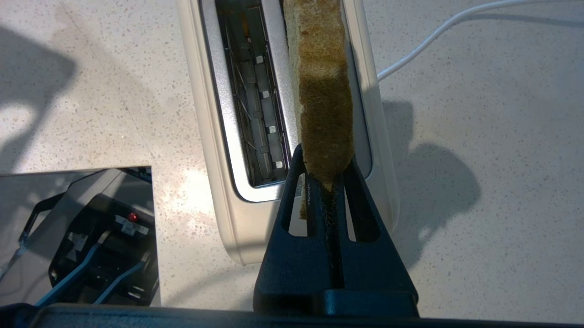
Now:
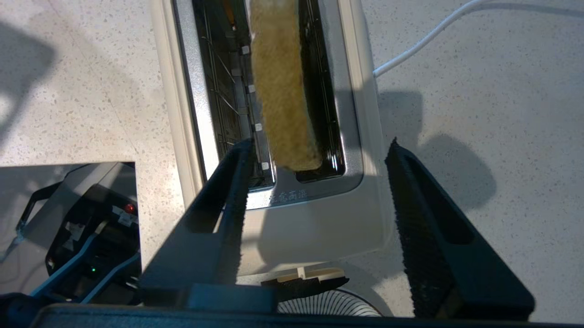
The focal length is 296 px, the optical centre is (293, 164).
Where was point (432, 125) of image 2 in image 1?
[428, 127]
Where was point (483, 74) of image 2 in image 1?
[474, 79]
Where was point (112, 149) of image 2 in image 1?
[130, 154]
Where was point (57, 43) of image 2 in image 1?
[78, 56]
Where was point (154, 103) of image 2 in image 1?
[169, 110]
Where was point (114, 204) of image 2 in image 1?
[117, 214]
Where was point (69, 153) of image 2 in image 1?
[88, 159]
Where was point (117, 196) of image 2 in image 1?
[120, 205]
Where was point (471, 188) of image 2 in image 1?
[468, 184]
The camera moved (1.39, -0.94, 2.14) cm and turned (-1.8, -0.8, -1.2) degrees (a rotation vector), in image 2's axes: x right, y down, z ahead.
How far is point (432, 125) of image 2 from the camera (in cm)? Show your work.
Same point in image 1: (428, 127)
Lens distortion: small
Without the rotation = (428, 127) rotated by (1.8, 0.8, 1.2) degrees = (434, 120)
Disparity in y = 120 - 125 = -5 px, too small to triangulate
Estimated depth: about 34.8 cm
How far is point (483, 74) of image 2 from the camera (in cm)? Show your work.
Same point in image 1: (474, 79)
Lens distortion: small
Without the rotation = (474, 79) rotated by (1.8, 0.8, 1.2) degrees = (483, 72)
Disparity in y = 72 - 74 = -2 px, too small to triangulate
Estimated depth: about 34.9 cm
